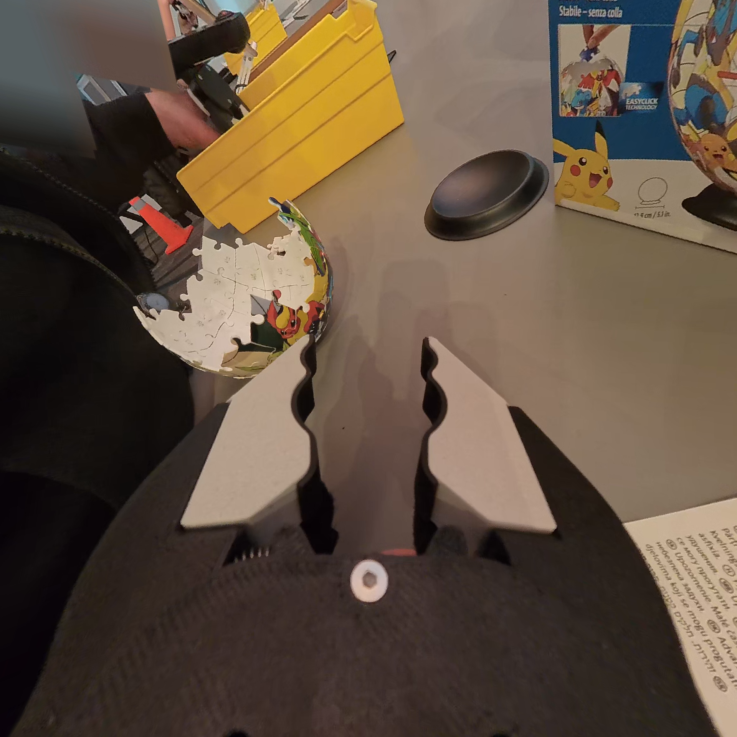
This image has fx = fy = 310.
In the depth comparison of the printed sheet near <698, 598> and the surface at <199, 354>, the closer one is the printed sheet near <698, 598>.
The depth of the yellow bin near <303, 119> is 36.1 cm.
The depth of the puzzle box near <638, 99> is 13.0 cm.
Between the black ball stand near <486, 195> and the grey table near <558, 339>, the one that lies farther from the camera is the black ball stand.
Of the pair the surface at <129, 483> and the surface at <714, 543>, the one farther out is the surface at <129, 483>.
